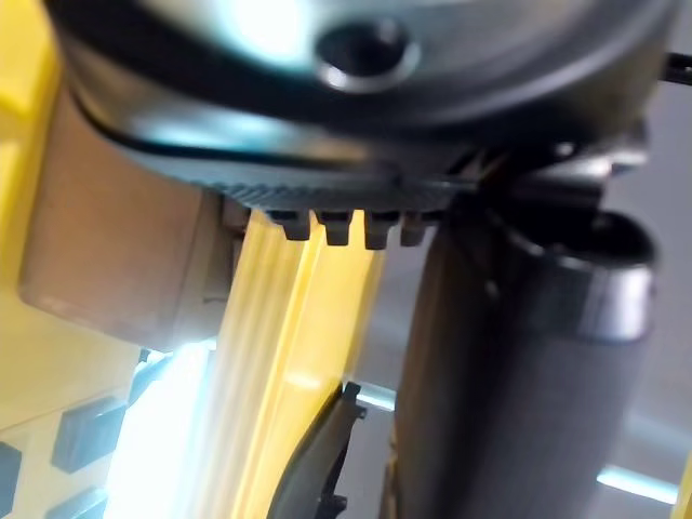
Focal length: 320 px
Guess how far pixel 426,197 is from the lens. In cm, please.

~6.2 cm.

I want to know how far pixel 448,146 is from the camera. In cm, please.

~4.8 cm.

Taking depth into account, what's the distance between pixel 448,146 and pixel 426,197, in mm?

~15 mm.

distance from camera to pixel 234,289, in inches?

~7.9 in.

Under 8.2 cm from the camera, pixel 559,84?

Yes.

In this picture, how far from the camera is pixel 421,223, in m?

~0.097 m.

